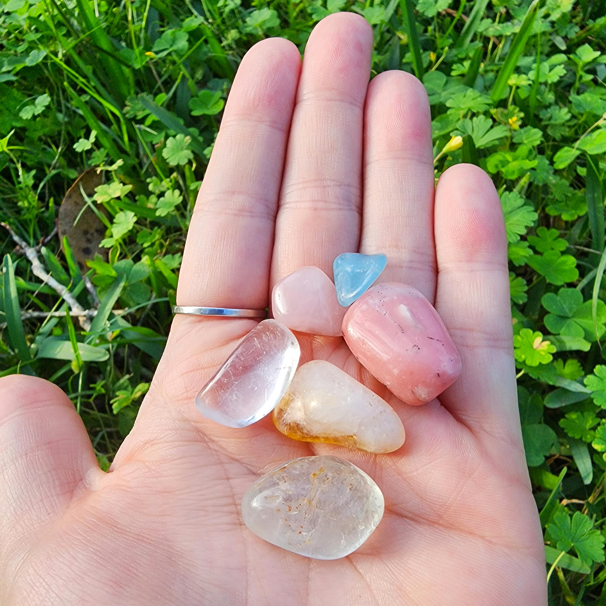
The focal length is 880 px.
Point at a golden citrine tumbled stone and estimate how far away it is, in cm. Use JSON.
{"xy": [336, 411], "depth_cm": 18.6}
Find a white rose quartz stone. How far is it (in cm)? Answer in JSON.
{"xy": [307, 303], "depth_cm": 19.6}
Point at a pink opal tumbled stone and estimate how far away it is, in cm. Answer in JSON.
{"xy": [402, 341], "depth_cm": 18.8}
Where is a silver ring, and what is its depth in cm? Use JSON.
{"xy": [220, 312], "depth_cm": 19.7}
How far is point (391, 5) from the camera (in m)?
0.27
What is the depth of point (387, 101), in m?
0.22
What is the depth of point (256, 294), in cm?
20.3
